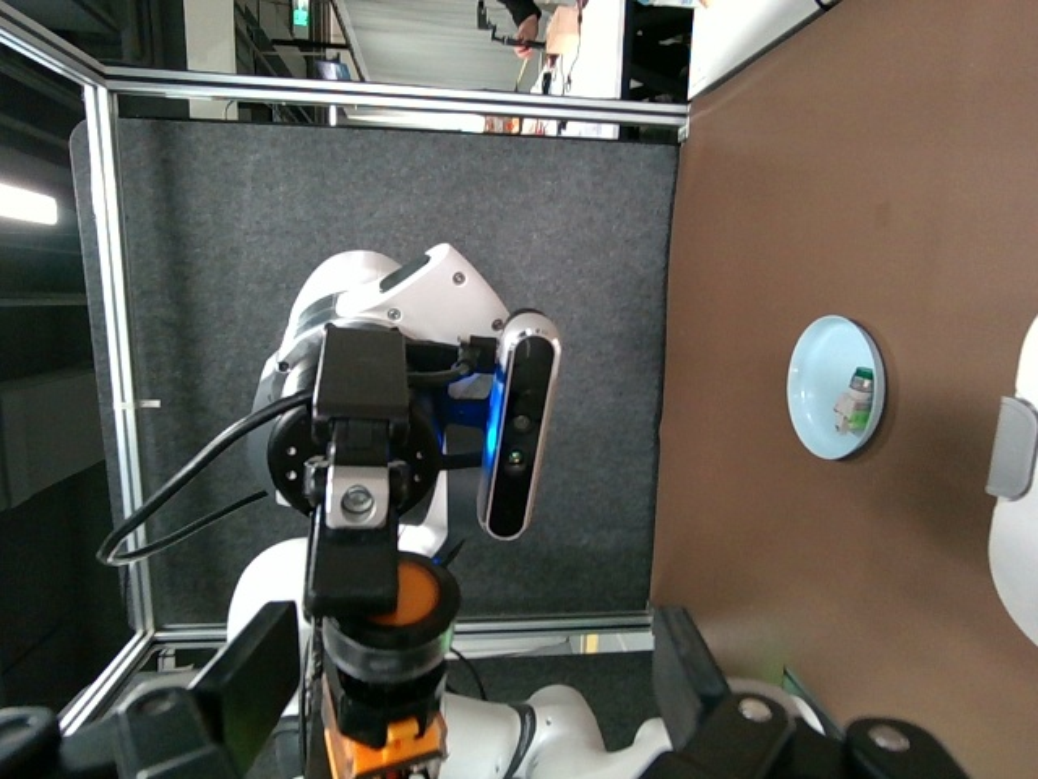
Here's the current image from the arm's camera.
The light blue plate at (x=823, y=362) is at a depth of 822 millimeters.
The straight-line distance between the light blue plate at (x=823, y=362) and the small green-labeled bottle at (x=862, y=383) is 88 millimeters.
